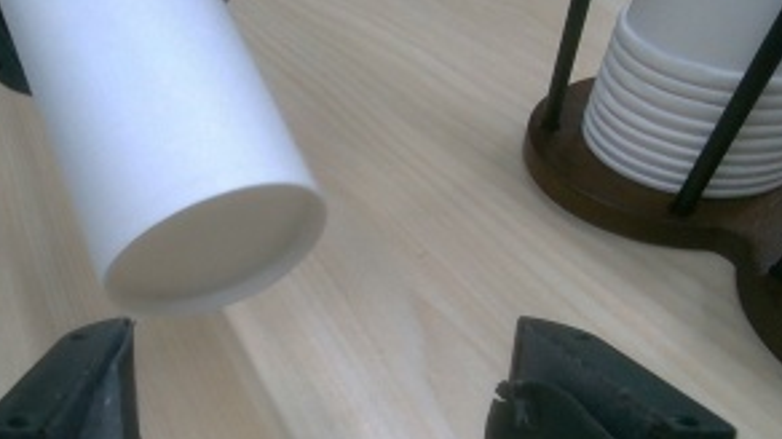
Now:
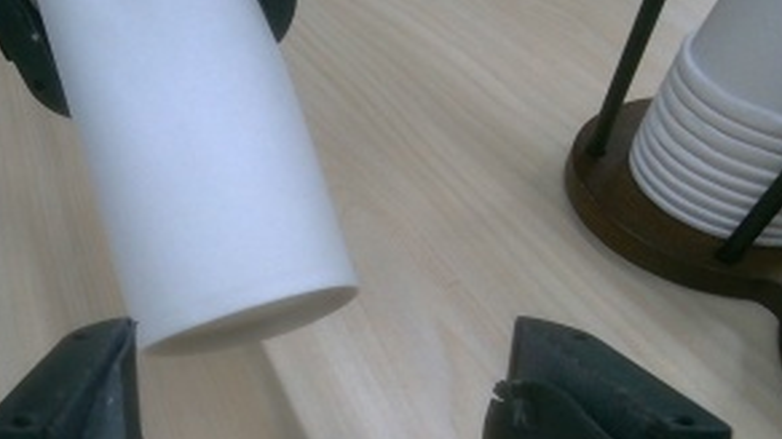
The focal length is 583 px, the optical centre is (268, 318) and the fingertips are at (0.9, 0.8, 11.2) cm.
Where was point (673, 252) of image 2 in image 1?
[630, 211]
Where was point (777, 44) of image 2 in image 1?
[701, 1]
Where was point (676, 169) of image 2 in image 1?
[624, 132]
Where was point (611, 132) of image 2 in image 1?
[563, 107]
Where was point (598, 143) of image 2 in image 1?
[551, 118]
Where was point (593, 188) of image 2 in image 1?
[550, 159]
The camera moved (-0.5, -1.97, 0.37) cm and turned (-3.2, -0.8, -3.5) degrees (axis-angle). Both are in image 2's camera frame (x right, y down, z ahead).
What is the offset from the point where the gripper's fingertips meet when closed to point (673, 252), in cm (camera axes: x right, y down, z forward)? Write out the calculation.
Same point in image 1: (630, 211)
Lens distortion: small
Without the rotation = (630, 211) rotated by (3.2, 0.8, 3.5) degrees = (652, 199)
Disparity in y = 199 - 252 = -53 px
Pixels from centre = 199 - 318 = -119 px
Depth = (focal length * move down - pixels from centre * move ahead) / disparity = (583 * (-1.97) - (-119) * 0.37) / (-53) = (-1148.51 - (-44.03)) / (-53) = -1104.48 / (-53) = 20.8 cm
Right of the camera ~ 14.6 cm
Down from the camera ~ -2.4 cm
Offset = (right, down, depth) - fingertips = (14.6, -2.4, 20.8) - (0.9, 0.8, 11.2) = (13.7, -3.2, 9.6) cm
Between the fingers? no
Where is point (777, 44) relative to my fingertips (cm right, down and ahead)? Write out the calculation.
Same point in image 1: (701, 1)
Lens distortion: small
Without the rotation = (701, 1) rotated by (3.2, 0.8, 3.5) degrees = (748, -17)
Disparity in y = -17 - 44 = -61 px
Pixels from centre = -17 - 318 = -335 px
Depth = (focal length * move down - pixels from centre * move ahead) / disparity = (583 * (-1.97) - (-335) * 0.37) / (-61) = (-1148.51 - (-123.95)) / (-61) = -1024.56 / (-61) = 16.8 cm
Right of the camera ~ 14.8 cm
Down from the camera ~ -8.0 cm
Offset = (right, down, depth) - fingertips = (14.8, -8.0, 16.8) - (0.9, 0.8, 11.2) = (13.9, -8.8, 5.6) cm
Between the fingers? no
